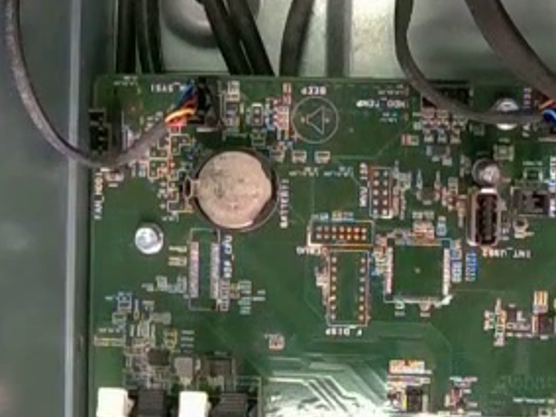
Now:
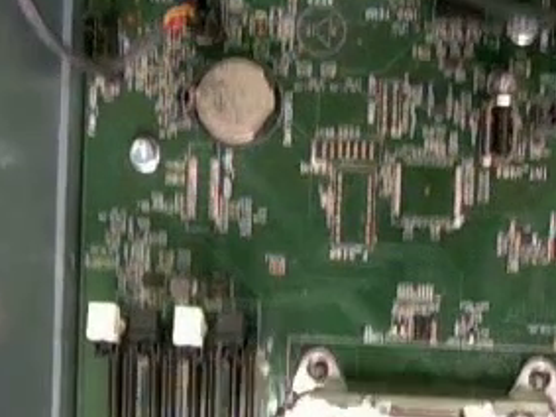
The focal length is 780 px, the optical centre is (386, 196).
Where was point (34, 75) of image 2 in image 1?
[41, 165]
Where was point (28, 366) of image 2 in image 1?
out of view
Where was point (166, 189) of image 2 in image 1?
[169, 272]
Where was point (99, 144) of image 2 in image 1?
[105, 231]
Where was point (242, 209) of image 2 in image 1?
[242, 290]
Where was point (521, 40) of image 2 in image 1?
[504, 127]
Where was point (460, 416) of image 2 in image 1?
out of view
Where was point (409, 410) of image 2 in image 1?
out of view
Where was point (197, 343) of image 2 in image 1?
out of view
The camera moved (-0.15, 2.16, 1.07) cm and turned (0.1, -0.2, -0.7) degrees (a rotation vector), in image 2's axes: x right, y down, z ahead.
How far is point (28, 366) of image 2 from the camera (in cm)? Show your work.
Match in image 1: out of view, so can't triangulate
Depth ~ 18.1 cm
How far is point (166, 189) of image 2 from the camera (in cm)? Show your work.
Match in image 1: (169, 272)
Lens distortion: small
With the camera's turn undone = (169, 272) rotated by (-0.1, 0.2, 0.7) degrees = (171, 271)
Disparity in y = 271 - 189 = 82 px
Pixels from centre = 271 - 196 = 75 px
Depth = (focal length * move down - pixels from centre * move ahead) / disparity = (780 * 2.16 - 75 * 1.07) / 82 = (1684.8 - 80.25) / 82 = 1604.55 / 82 = 19.6 cm
